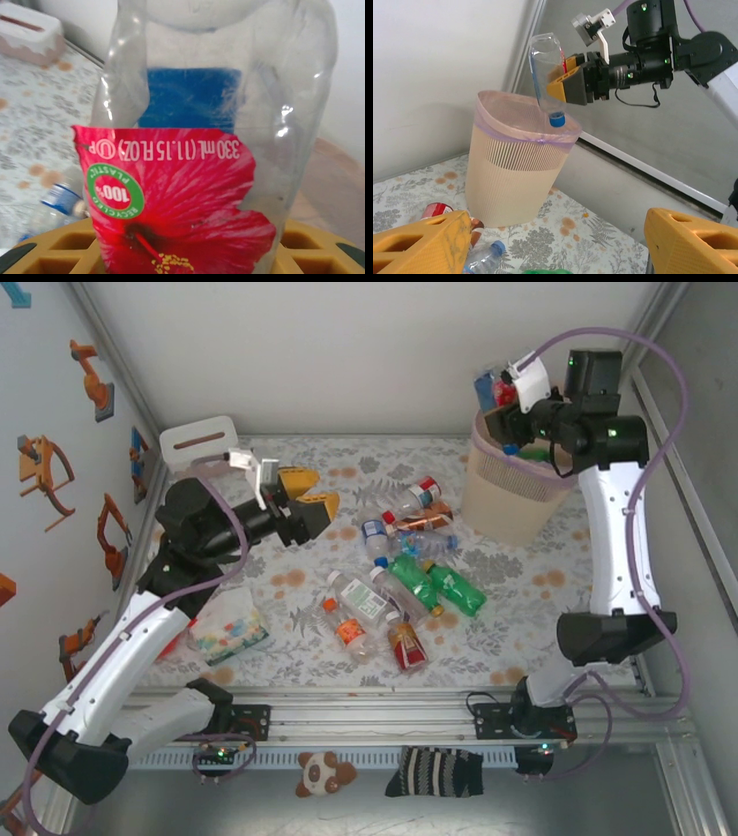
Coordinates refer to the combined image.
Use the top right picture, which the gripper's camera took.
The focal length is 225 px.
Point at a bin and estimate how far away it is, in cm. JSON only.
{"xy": [510, 182], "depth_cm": 51.9}
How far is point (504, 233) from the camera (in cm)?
58.3
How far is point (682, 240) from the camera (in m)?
0.07
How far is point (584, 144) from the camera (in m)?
0.91
